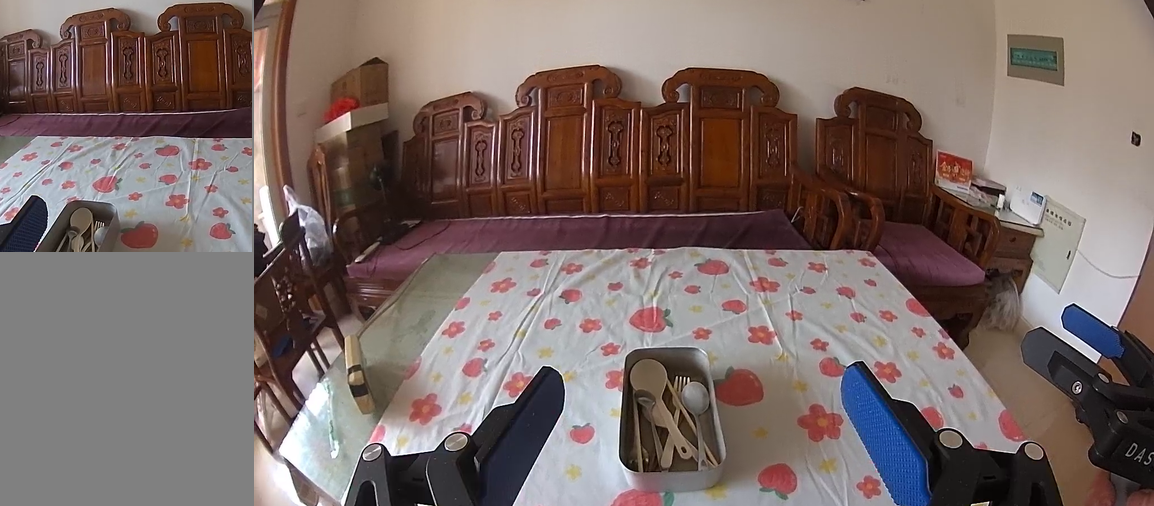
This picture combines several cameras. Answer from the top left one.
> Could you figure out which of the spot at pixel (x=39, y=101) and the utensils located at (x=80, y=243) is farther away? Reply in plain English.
The spot at pixel (x=39, y=101) is further away.
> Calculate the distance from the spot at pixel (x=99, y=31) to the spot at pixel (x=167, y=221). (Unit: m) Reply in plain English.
It comes to 1.4 m.
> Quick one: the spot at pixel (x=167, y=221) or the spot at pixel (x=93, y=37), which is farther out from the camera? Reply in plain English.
It's the spot at pixel (x=93, y=37).
